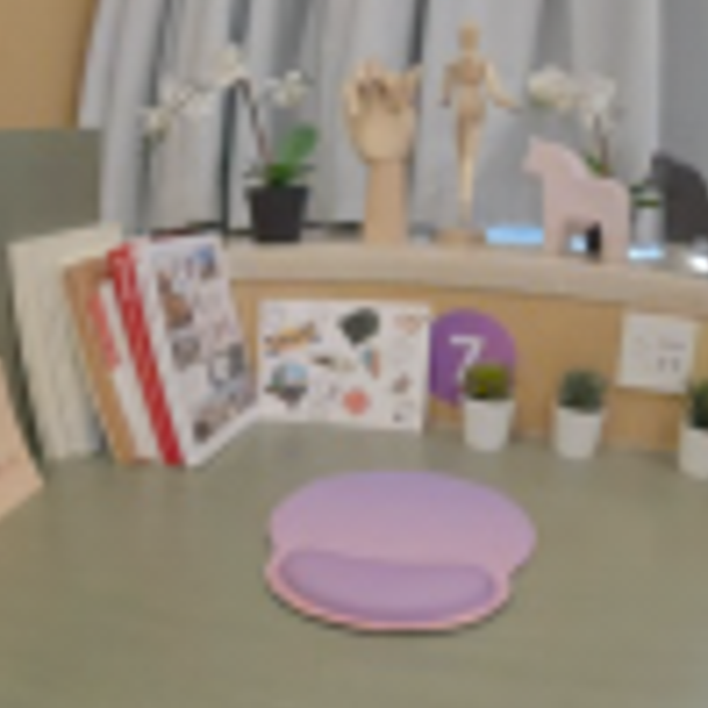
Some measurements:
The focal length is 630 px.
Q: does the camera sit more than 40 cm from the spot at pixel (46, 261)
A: Yes.
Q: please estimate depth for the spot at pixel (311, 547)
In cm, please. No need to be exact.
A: 49 cm.
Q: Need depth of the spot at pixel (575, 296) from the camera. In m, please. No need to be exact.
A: 0.69 m.
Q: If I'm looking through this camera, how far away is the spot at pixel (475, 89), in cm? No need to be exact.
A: 81 cm.
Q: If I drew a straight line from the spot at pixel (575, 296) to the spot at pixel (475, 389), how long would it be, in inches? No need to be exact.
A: 6 in.
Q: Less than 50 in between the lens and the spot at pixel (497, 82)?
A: Yes.
